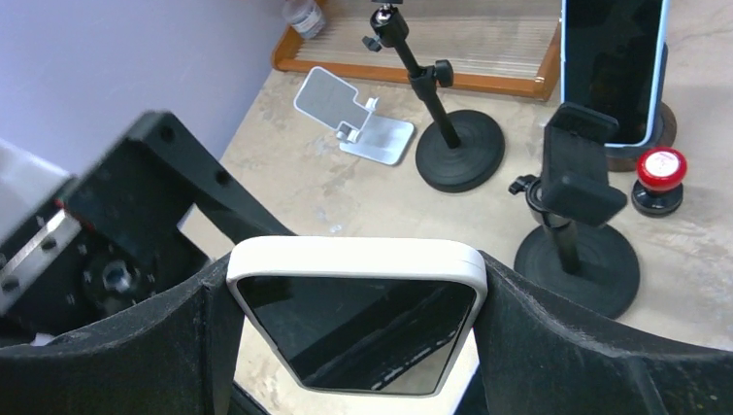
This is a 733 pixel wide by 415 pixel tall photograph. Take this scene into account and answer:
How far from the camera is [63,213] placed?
18.0 centimetres

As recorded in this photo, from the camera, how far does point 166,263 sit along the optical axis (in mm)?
219

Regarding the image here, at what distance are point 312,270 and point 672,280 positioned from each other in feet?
1.31

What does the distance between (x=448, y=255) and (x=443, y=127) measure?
399 mm

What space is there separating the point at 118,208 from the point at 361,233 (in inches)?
15.34

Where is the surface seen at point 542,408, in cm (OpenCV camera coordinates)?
(3.6, 4.1, 8.5)

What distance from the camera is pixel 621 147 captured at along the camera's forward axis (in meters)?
0.39

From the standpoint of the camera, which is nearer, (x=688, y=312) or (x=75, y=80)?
(x=688, y=312)

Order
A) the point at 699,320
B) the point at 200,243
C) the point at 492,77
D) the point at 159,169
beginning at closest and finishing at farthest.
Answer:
the point at 159,169
the point at 699,320
the point at 492,77
the point at 200,243

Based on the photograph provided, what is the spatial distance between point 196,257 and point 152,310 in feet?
0.53

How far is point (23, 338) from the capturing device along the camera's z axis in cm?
18.2

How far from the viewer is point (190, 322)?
0.09m

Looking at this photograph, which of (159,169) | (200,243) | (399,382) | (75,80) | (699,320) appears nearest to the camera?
(399,382)

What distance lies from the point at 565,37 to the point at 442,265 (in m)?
0.35

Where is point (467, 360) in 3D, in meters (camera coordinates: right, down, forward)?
(0.105, 0.158, 0.434)

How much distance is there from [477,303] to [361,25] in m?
0.69

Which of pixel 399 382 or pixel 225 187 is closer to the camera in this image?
pixel 399 382

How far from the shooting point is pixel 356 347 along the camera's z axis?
0.14m

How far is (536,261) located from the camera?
1.407ft

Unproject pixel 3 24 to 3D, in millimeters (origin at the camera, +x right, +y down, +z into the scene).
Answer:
(-449, -225, 516)

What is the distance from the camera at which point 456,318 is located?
0.12 meters

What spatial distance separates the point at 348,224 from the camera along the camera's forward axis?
58.1cm

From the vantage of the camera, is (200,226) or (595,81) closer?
(595,81)
